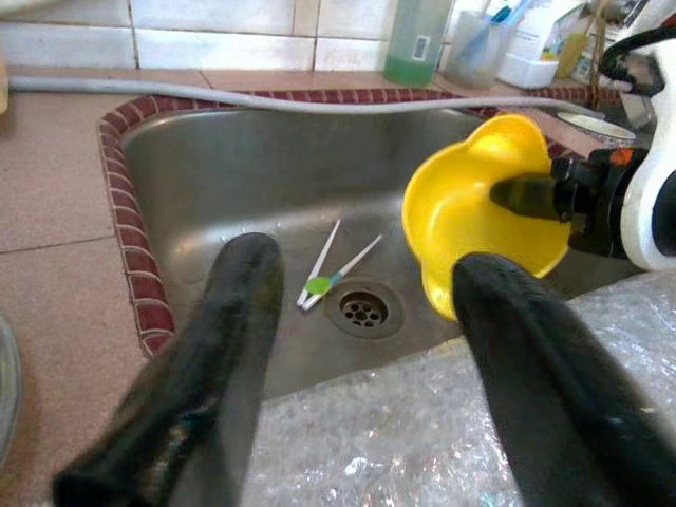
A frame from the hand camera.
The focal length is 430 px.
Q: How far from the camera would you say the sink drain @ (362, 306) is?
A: 44.0 centimetres
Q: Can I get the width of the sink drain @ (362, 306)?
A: 7.8 centimetres
